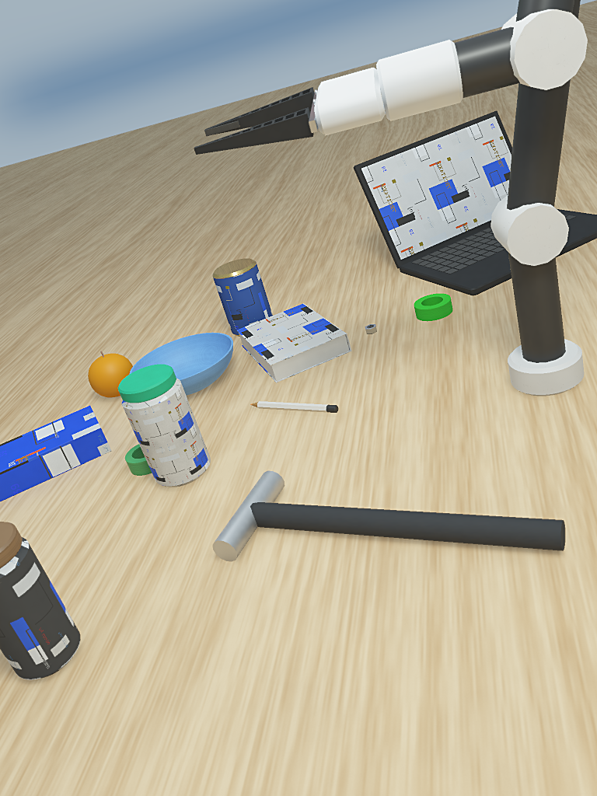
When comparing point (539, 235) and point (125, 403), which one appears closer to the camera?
point (539, 235)

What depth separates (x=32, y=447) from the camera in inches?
37.53

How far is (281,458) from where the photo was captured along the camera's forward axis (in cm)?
83.9

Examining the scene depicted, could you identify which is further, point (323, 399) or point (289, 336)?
point (289, 336)

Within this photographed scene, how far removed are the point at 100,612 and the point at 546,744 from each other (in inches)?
16.25

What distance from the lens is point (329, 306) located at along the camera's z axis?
1.210 metres

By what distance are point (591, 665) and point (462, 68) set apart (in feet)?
1.610

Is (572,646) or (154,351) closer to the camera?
(572,646)

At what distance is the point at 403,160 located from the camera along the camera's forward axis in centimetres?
126.5

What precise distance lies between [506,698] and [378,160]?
0.975 metres

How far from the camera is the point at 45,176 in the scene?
4134 mm

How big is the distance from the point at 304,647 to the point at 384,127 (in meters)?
2.310

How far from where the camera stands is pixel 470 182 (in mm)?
1300

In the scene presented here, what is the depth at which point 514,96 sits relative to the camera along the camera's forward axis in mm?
2410

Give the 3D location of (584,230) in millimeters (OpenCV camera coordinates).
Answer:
(458, -269, 1167)

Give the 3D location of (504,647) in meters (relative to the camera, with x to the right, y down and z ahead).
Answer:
(0.150, 0.182, 0.530)

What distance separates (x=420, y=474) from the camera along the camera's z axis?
2.428 ft
